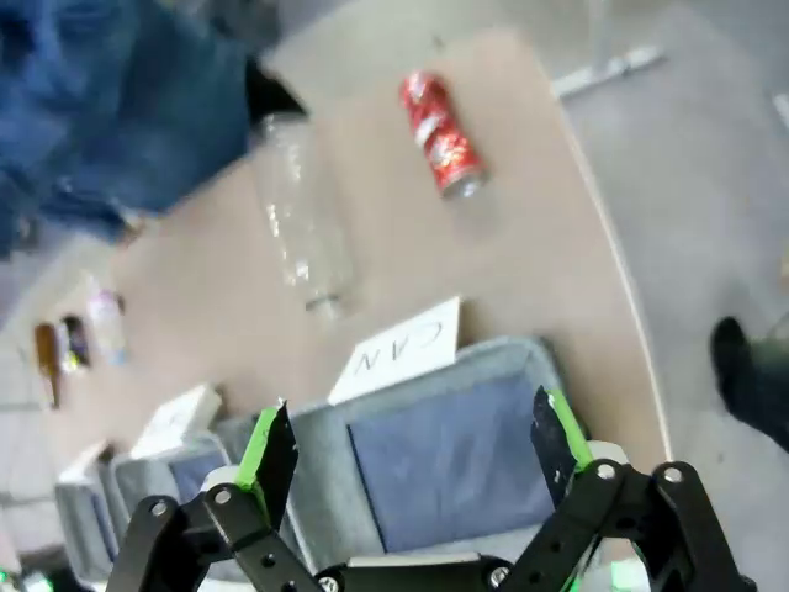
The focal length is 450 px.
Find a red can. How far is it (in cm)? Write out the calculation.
Pixel: (440, 135)
Opposite edges: (418, 145), (460, 126)
Size in pixels = √((460 − 418)² + (145 − 126)²) = 46 px
Physical size ≈ 4.8 cm
Distance = focal length × physical size ÷ size in pixels = 450 × 4.8 ÷ 46 = 47.0 cm
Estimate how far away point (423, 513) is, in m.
0.463
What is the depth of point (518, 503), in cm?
42.4
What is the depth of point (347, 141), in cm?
53.0
